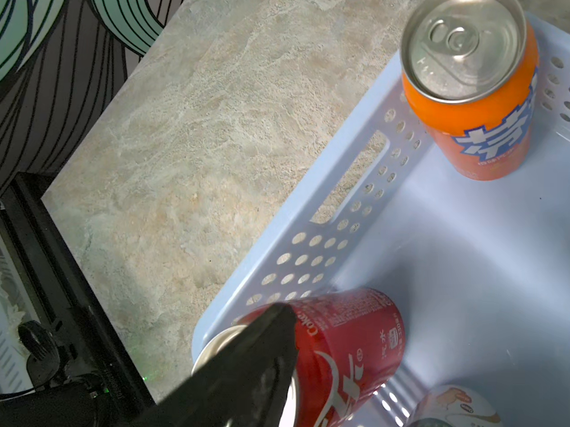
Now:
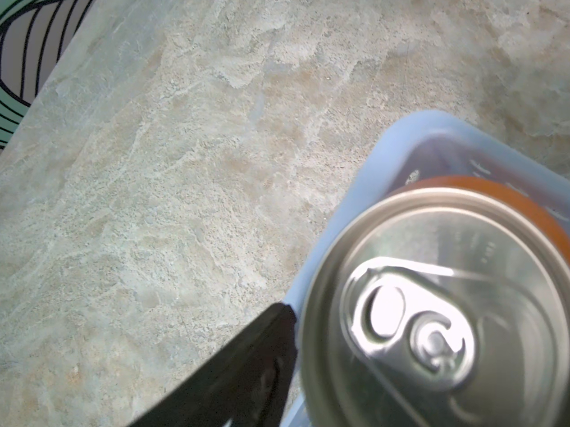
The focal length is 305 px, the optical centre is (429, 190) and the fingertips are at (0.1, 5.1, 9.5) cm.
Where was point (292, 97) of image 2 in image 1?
[364, 17]
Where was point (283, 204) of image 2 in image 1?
[351, 89]
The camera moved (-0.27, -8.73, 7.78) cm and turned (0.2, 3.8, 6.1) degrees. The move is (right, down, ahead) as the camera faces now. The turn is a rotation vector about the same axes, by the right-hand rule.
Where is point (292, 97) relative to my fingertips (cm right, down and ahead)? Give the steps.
Match in image 1: (364, 17)
Lens distortion: small, but non-square pixels can throw off triangulation
Estimated depth: about 22.0 cm
Right of the camera: about -9.9 cm
Down from the camera: about -6.3 cm
From the fingertips = (right, down, depth) - fingertips = (-9.9, -6.3, 22.0) - (0.1, 5.1, 9.5) = (-10.0, -11.4, 12.5) cm
Is that point where the fingertips would close? no
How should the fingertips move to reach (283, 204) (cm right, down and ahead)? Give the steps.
Match in image 1: (351, 89)
Lens distortion: small, but non-square pixels can throw off triangulation
Estimated depth: about 20.2 cm
Right of the camera = (x - centre x) * depth / focal length = (283 - 429) * 20.2 / 305 = -9.7 cm
Down from the camera = (y - centre y) * depth / focal length = (204 - 190) * 20.2 / 305 = 0.9 cm
From the fingertips = (right, down, depth) - fingertips = (-9.7, 0.9, 20.2) - (0.1, 5.1, 9.5) = (-9.8, -4.2, 10.7) cm
Is that point where the fingertips would close? no
